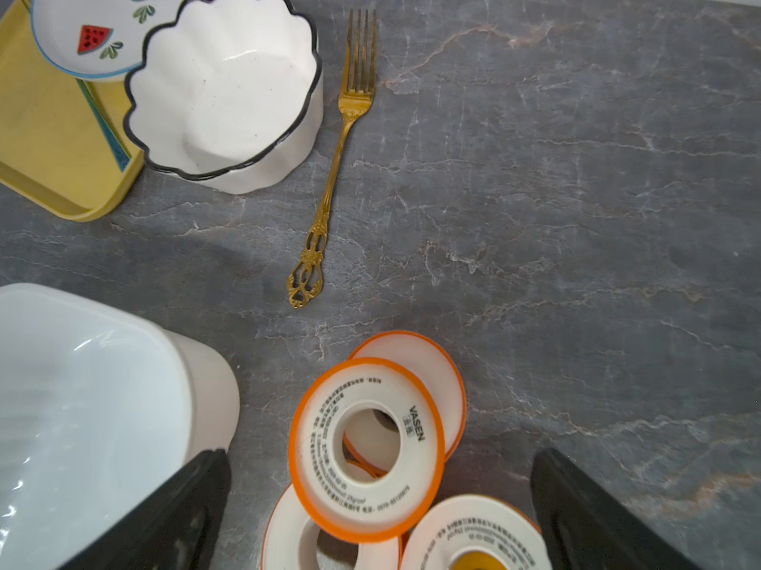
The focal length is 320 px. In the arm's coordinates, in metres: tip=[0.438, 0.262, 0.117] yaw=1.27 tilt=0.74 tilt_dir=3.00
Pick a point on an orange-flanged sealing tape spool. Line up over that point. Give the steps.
Orange-flanged sealing tape spool: at (365, 511)
Going straight down, the gripper lands at: (397, 435)
Error right in the image ≈ -0.013 m
Error up in the image ≈ -0.026 m
Image right, in the arm's axes = (cos(yaw), sin(yaw)) = (cos(1.27), sin(1.27)) = (0.296, 0.955)
Image up, in the arm's axes = (-sin(yaw), cos(yaw)) = (-0.955, 0.296)
Move = error right × image right + error up × image up = -0.013 × (0.296, 0.955) + (-0.026) × (-0.955, 0.296) = (0.021, -0.020) m
Goal = tip + move = (0.438, 0.262) + (0.021, -0.020) = (0.459, 0.242) m
Distance to move = √(0.021² + (-0.020)²) = 0.029 m
Lined up to begin with (within 0.02 m)? 0.029 ≥ 0.02, so no
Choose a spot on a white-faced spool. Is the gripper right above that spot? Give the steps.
White-faced spool: at (472, 533)
Going straight down, the gripper lands at: (397, 435)
Error right in the image ≈ 0.032 m
Error up in the image ≈ -0.037 m
Image right, in the arm's axes = (cos(yaw), sin(yaw)) = (cos(1.27), sin(1.27)) = (0.296, 0.955)
Image up, in the arm's axes = (-sin(yaw), cos(yaw)) = (-0.955, 0.296)
Move = error right × image right + error up × image up = 0.032 × (0.296, 0.955) + (-0.037) × (-0.955, 0.296) = (0.045, 0.020) m
Goal = tip + move = (0.438, 0.262) + (0.045, 0.020) = (0.483, 0.282) m
Distance to move = √(0.045² + 0.020²) = 0.049 m
Lined up (within 0.02 m)? 0.049 ≥ 0.02, so no
